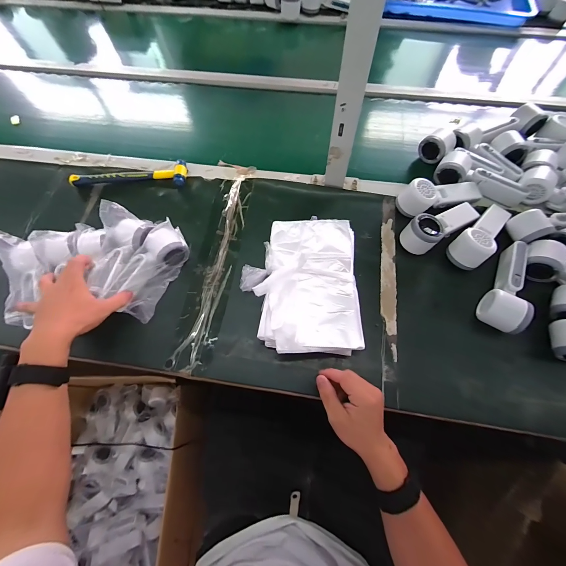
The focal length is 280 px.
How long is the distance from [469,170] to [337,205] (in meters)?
0.275

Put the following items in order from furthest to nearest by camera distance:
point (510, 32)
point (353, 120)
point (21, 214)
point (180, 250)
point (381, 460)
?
point (510, 32), point (21, 214), point (180, 250), point (353, 120), point (381, 460)

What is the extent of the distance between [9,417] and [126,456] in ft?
2.107

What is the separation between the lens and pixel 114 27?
0.979 meters

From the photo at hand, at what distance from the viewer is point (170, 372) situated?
453 millimetres

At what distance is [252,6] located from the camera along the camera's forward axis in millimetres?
885

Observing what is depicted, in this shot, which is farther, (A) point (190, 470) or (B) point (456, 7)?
(B) point (456, 7)

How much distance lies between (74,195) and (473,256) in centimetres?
80.2

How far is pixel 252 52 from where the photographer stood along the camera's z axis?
1.388 m

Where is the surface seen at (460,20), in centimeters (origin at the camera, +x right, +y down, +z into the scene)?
(55.5, -82.7, 85.6)

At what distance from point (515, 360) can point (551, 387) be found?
0.052 metres

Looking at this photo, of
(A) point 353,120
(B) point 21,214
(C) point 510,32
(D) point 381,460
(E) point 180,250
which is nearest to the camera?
(D) point 381,460

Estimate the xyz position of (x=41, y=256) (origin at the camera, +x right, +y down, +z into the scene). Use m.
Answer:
(-0.416, -0.046, 0.483)

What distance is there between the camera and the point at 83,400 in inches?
39.93

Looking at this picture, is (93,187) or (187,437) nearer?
(93,187)

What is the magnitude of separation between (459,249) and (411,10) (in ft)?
3.061

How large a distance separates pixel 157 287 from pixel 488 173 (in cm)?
66.2

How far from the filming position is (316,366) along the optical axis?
1.483ft

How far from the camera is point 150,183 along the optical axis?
0.601 metres

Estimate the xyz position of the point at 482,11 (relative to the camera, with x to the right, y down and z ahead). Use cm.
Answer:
(63.0, -86.1, 86.1)

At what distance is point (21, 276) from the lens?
46.8cm

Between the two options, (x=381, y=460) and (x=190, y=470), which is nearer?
(x=381, y=460)

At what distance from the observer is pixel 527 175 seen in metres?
0.542
